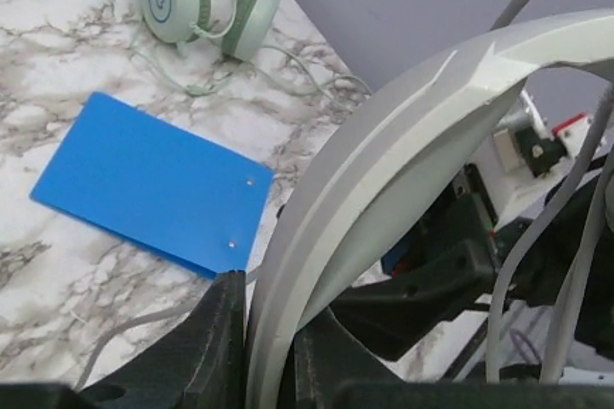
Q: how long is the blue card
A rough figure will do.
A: 23 cm.
